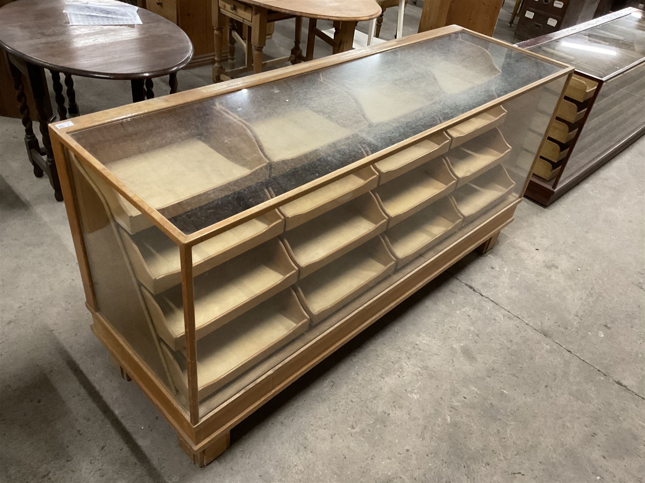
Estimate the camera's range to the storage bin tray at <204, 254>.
161 centimeters.

